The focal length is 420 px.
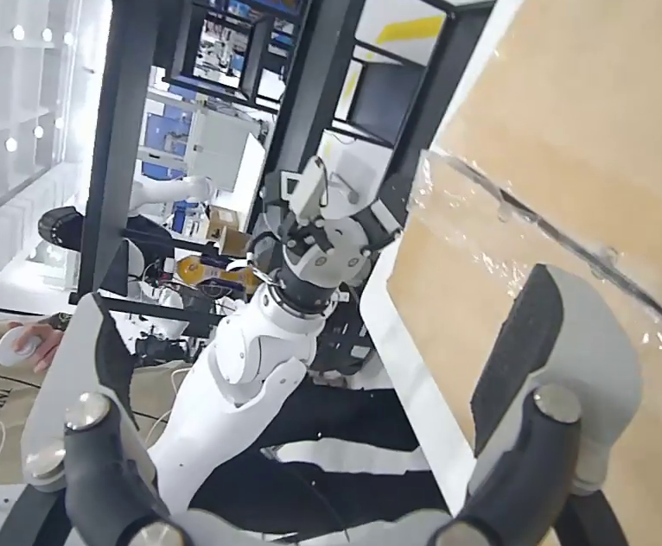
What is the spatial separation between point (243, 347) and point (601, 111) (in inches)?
14.12

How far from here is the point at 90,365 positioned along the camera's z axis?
0.091m

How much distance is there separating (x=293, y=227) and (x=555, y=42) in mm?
218

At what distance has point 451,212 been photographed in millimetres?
280

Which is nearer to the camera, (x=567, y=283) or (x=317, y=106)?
(x=567, y=283)

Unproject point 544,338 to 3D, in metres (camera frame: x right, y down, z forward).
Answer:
(0.041, 0.013, 0.079)

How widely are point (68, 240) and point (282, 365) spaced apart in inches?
56.62

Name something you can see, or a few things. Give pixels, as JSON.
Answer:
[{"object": "black rack", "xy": [315, 28]}]

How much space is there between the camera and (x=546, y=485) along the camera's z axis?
2.48 inches

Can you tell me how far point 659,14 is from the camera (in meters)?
0.159

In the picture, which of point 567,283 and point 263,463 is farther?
point 263,463

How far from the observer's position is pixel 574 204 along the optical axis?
0.623ft

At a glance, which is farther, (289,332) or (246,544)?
(289,332)

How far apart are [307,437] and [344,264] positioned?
74.6 centimetres

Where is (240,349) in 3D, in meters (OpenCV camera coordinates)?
(-0.090, 0.081, 0.432)

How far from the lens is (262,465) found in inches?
35.55

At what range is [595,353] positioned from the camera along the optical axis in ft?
0.249

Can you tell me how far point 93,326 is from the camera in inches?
4.01
